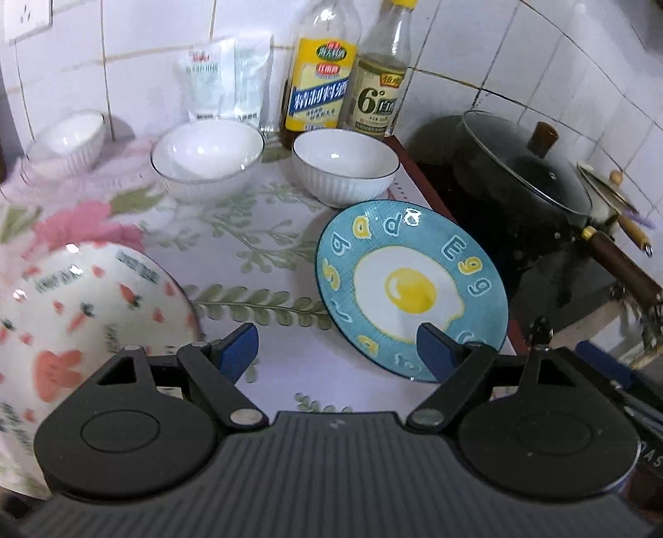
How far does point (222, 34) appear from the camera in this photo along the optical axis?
30.4 cm

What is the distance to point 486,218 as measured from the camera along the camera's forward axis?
0.379m

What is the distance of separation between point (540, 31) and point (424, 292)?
551mm

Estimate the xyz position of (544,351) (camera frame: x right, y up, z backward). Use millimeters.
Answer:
(69, -32, -81)

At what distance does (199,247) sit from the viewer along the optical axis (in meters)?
0.279

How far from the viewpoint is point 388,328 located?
0.875 ft

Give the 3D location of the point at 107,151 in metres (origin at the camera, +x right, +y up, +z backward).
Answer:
(-0.326, 0.148, -0.341)

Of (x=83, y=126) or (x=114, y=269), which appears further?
(x=83, y=126)

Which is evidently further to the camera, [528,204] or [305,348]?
[528,204]

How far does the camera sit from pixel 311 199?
35.8 centimetres

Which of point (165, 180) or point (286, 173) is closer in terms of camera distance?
point (165, 180)

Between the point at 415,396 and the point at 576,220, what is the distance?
0.998ft

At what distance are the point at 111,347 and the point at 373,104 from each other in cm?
41.2

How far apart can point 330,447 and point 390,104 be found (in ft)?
1.413

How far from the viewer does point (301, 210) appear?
1.120 feet

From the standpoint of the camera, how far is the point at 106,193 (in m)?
0.294

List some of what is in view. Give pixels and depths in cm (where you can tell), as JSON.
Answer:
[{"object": "ribbed bowl", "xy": [346, 169]}, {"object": "white packet", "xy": [223, 78], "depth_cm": 32.5}, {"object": "small bowl", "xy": [68, 142]}, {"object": "wide bowl", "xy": [206, 159], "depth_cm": 32.4}, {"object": "carrot-patterned plate", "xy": [83, 306], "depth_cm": 19.0}, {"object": "blue egg plate", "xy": [410, 285], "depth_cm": 30.1}]

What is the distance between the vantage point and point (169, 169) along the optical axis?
289 mm
